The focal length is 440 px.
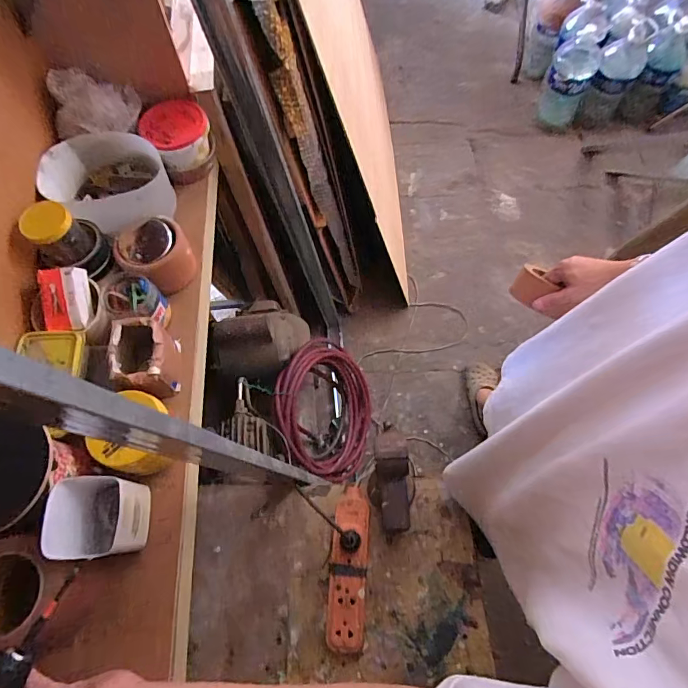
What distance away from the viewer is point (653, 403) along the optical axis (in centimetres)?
28.6

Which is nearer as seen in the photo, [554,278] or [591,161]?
[554,278]

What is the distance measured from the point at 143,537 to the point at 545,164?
2.00m

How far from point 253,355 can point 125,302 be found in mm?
448

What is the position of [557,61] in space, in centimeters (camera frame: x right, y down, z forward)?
(83.0, -109.4, 172.1)

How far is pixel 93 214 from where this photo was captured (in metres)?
0.62

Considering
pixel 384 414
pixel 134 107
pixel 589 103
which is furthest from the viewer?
pixel 589 103

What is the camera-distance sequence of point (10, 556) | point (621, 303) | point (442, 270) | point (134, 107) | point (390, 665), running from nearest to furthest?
1. point (621, 303)
2. point (10, 556)
3. point (390, 665)
4. point (134, 107)
5. point (442, 270)

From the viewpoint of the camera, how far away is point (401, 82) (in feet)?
6.92

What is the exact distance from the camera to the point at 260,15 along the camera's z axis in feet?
2.13

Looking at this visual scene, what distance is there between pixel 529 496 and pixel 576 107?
1944mm

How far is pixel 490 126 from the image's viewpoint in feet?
6.50

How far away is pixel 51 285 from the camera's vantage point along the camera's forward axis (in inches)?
22.66

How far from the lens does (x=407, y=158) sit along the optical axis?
1.91 m

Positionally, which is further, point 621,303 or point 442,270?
point 442,270

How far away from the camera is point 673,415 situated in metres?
0.26

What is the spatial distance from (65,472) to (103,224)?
355 millimetres

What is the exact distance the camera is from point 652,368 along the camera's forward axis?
301 mm

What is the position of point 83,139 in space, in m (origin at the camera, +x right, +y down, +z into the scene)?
(-0.394, -0.308, 0.662)

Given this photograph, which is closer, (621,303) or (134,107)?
(621,303)

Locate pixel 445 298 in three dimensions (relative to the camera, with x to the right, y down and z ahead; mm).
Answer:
(364, -164, 1595)

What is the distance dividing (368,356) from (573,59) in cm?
139.0

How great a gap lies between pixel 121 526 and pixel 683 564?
524mm
